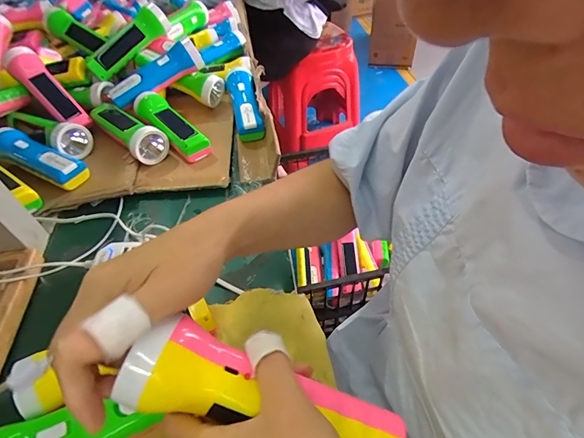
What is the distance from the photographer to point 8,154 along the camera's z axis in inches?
19.59

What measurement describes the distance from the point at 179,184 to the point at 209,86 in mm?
200

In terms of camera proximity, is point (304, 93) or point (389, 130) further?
point (304, 93)

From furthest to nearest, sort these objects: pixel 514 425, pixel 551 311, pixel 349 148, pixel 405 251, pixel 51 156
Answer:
1. pixel 51 156
2. pixel 349 148
3. pixel 405 251
4. pixel 514 425
5. pixel 551 311

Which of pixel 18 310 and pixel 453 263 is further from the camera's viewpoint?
pixel 18 310

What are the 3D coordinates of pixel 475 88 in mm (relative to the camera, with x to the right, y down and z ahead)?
(117, -83, 221)

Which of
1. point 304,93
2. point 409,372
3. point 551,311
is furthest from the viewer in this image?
point 304,93

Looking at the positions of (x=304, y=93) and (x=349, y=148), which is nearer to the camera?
(x=349, y=148)

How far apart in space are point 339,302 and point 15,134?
0.608m

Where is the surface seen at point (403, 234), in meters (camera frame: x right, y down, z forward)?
(0.086, 0.012, 0.267)

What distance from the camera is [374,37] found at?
214.2 centimetres

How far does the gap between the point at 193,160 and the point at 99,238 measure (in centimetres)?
16.7

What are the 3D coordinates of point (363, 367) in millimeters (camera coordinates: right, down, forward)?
(83, 172, 402)

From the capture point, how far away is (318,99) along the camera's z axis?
71.20 inches

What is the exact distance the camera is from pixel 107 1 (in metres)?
0.794

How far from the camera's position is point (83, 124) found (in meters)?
0.549

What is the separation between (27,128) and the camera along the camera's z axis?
558 mm

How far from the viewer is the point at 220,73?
24.84 inches

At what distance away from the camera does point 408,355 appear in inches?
11.16

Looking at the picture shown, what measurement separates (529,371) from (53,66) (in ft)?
2.497

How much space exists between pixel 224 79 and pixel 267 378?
56.2 centimetres

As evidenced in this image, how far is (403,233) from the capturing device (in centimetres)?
26.7

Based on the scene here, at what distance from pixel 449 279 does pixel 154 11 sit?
0.647 meters
